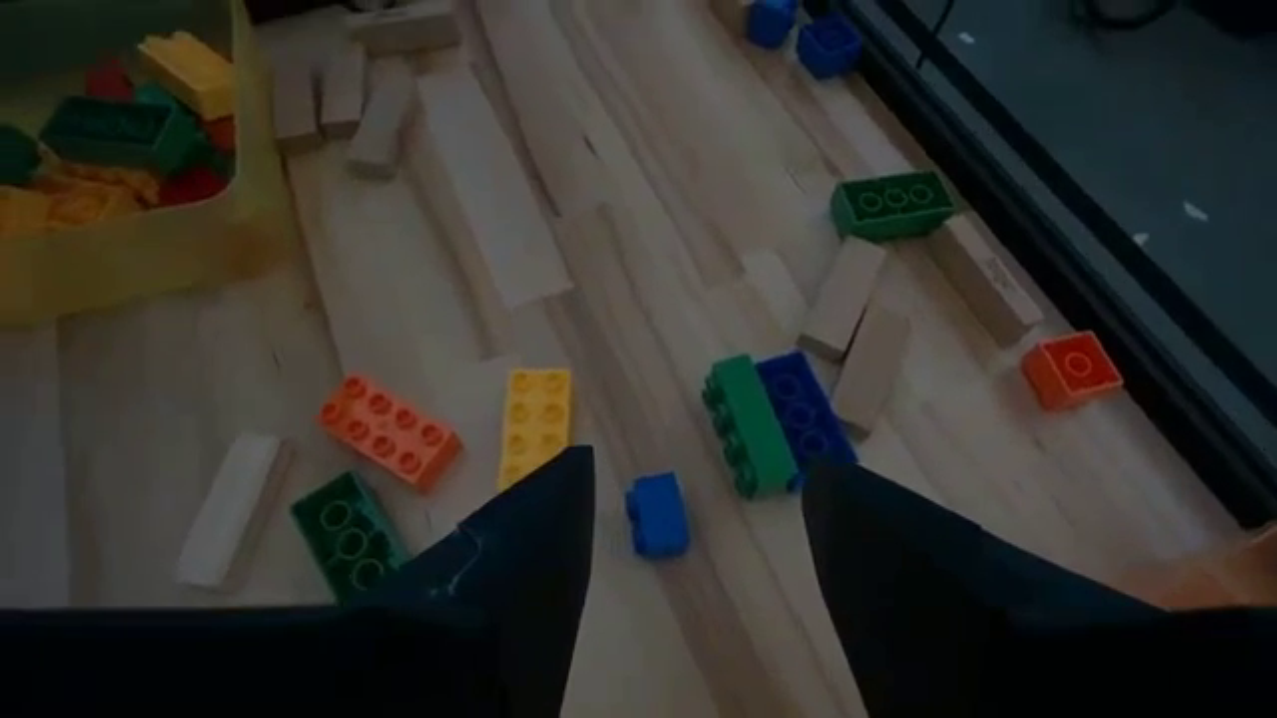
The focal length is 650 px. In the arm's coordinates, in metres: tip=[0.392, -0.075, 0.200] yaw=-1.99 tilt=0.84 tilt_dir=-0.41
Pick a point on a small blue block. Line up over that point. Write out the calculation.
Small blue block: pixel (653, 497)
Going straight down, the gripper lands at: (674, 616)
Gap right in the picture ~ -0.010 m
Gap up in the picture ~ 0.046 m
Picture right, in the arm's axes = (cos(yaw), sin(yaw)) = (cos(-1.99), sin(-1.99)) = (-0.407, -0.913)
Picture up, in the arm's axes = (-sin(yaw), cos(yaw)) = (0.913, -0.407)
Move = gap right * picture right + gap up * picture up = -0.010 * (-0.407, -0.913) + 0.046 * (0.913, -0.407) = (0.046, -0.010) m
Target = tip + move = (0.392, -0.075) + (0.046, -0.010) = (0.438, -0.085) m
Length of the move = sqrt(0.046**2 + (-0.010)**2) = 0.047 m
Lined up before the move (within 0.02 m)? 0.047 >= 0.02, so no
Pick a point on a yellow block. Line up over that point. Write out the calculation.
Yellow block: pixel (192, 70)
Going straight down, the gripper lands at: (674, 616)
Gap right in the picture ~ -0.280 m
Gap up in the picture ~ 0.292 m
Picture right, in the arm's axes = (cos(yaw), sin(yaw)) = (cos(-1.99), sin(-1.99)) = (-0.407, -0.913)
Picture up, in the arm's axes = (-sin(yaw), cos(yaw)) = (0.913, -0.407)
Move = gap right * picture right + gap up * picture up = -0.280 * (-0.407, -0.913) + 0.292 * (0.913, -0.407) = (0.381, 0.137) m
Target = tip + move = (0.392, -0.075) + (0.381, 0.137) = (0.773, 0.062) m
Length of the move = sqrt(0.381**2 + 0.137**2) = 0.405 m
Lined up before the move (within 0.02 m)? 0.405 >= 0.02, so no
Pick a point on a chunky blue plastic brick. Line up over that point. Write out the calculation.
Chunky blue plastic brick: pixel (801, 405)
Going straight down, the gripper lands at: (674, 616)
Gap right in the picture ~ 0.062 m
Gap up in the picture ~ 0.096 m
Picture right, in the arm's axes = (cos(yaw), sin(yaw)) = (cos(-1.99), sin(-1.99)) = (-0.407, -0.913)
Picture up, in the arm's axes = (-sin(yaw), cos(yaw)) = (0.913, -0.407)
Move = gap right * picture right + gap up * picture up = 0.062 * (-0.407, -0.913) + 0.096 * (0.913, -0.407) = (0.062, -0.096) m
Target = tip + move = (0.392, -0.075) + (0.062, -0.096) = (0.454, -0.171) m
Length of the move = sqrt(0.062**2 + (-0.096)**2) = 0.114 m
Lined up before the move (within 0.02 m)? 0.114 >= 0.02, so no
